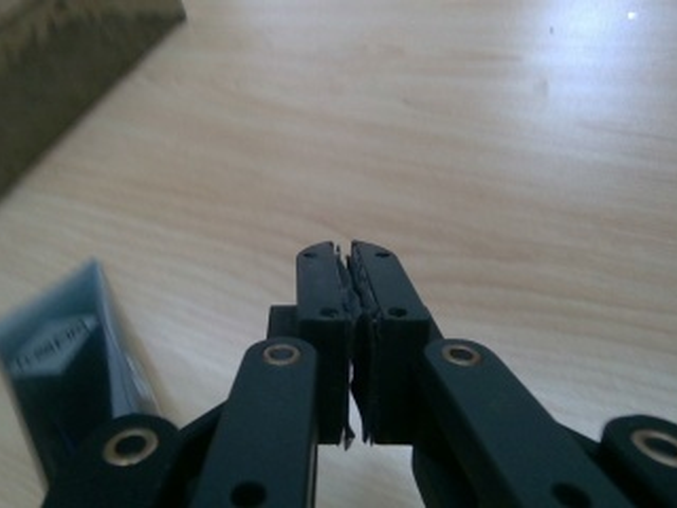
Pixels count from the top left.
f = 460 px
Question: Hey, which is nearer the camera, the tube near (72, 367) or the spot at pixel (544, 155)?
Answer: tube near (72, 367)

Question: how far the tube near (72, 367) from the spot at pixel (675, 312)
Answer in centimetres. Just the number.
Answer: 22.4

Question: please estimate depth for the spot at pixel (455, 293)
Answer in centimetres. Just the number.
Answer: 19.3

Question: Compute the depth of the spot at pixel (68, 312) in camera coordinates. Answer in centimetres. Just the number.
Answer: 19.5

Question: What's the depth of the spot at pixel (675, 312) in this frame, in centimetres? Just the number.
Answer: 17.6

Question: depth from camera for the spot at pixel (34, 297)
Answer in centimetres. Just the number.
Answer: 22.2

